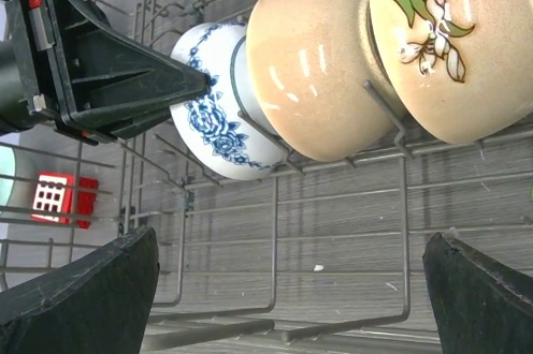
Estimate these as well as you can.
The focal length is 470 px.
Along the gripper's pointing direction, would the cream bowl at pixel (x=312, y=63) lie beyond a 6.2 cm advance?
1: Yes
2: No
1: Yes
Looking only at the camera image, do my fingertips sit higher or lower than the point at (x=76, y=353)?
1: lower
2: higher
2: higher
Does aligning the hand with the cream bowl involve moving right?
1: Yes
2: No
1: Yes
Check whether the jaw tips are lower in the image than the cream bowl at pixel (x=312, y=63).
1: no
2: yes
2: yes
